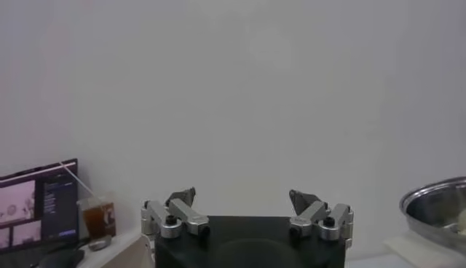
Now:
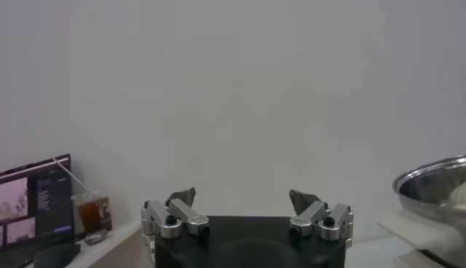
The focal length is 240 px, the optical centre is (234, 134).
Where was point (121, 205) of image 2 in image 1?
[125, 210]
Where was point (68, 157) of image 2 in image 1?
[75, 162]
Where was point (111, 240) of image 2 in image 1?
[115, 246]
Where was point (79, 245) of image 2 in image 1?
[83, 251]
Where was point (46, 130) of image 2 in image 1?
[54, 134]
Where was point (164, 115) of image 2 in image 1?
[170, 123]
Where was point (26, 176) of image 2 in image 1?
[34, 179]
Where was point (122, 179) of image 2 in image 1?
[127, 185]
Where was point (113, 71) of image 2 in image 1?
[122, 78]
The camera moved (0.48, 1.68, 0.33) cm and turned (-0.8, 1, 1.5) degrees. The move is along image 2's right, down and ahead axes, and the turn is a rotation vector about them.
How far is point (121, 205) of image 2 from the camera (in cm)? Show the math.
In image 1: (125, 210)
Lens distortion: small
Without the rotation = (125, 210) rotated by (0.8, -1, -1.5) degrees = (122, 210)
Parallax in y = 210 - 205 = 5 px, too small to triangulate
Depth by eye ≈ 71.7 cm
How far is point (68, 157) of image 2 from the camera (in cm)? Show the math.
In image 1: (75, 162)
Lens distortion: small
Without the rotation = (75, 162) rotated by (0.8, -1, -1.5) degrees = (70, 163)
Parallax in y = 163 - 157 = 6 px, too small to triangulate
Depth by eye ≈ 71.5 cm
